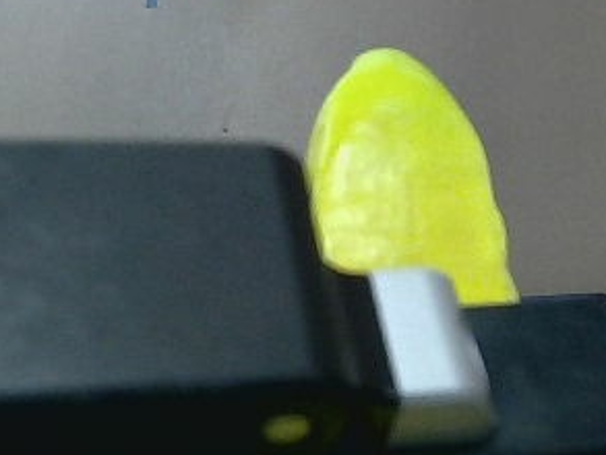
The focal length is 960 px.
> Report the depth value at the point at <458, 393>. I need it in millimetres.
86
> The point at <27, 201> — depth (millimetres)?
76
> In this image, is the point at <524, 425> over 50 millimetres away from the camera? (yes/no)
Yes.
> How long would a straight line from the point at <460, 71> to the point at <251, 129> be (millimetres)?
123
> how far away is the point at <251, 129> from the camera in this shot
I need it in millimetres.
509
> how far is the point at <267, 25> from the point at <27, 201> in real life
I need it in millimetres.
462
